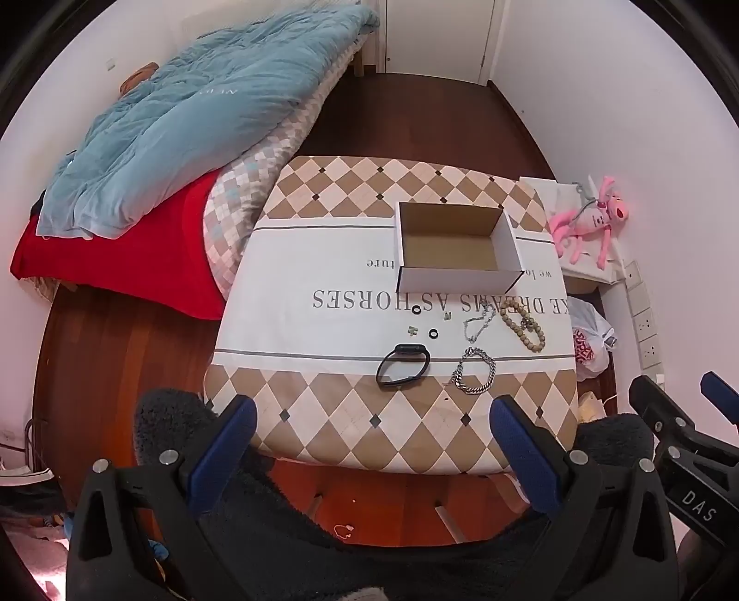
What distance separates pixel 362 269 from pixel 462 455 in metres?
0.309

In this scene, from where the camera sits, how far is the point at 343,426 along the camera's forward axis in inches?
13.67

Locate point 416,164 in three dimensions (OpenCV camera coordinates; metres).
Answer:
(0.096, -0.320, 0.541)

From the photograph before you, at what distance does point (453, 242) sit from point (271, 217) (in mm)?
333

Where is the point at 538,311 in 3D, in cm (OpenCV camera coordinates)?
(27.5, -0.4, 41.0)

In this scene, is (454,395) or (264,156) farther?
(264,156)

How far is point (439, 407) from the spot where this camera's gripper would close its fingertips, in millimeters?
260

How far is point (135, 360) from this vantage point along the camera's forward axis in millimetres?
813

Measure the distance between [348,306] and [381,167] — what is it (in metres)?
0.324

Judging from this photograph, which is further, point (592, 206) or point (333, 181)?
point (592, 206)

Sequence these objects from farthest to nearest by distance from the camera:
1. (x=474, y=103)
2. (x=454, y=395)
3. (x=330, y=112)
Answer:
(x=474, y=103)
(x=330, y=112)
(x=454, y=395)

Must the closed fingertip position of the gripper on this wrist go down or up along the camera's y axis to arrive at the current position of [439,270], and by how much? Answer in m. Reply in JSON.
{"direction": "up", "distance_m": 0.092}

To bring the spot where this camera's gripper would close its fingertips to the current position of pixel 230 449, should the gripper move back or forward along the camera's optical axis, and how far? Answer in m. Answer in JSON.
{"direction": "back", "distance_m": 0.050}

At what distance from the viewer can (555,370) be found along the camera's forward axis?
1.221 ft

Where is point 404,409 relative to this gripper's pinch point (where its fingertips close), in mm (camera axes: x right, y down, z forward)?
(44, 91, 226)

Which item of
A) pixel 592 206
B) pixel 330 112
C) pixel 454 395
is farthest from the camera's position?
pixel 330 112

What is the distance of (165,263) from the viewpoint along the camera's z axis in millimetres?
520

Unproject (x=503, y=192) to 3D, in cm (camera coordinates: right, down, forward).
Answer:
(27.9, -25.8, 51.6)

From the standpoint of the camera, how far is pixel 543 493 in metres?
0.061

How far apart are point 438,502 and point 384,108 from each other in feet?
6.455

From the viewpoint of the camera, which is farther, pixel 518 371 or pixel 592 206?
pixel 592 206

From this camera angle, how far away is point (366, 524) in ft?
2.100

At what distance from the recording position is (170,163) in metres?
0.378

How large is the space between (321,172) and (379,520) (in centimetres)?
89.5

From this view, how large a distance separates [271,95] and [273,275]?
464mm

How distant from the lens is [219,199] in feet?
1.525

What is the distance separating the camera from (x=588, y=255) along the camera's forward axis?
2.502 ft
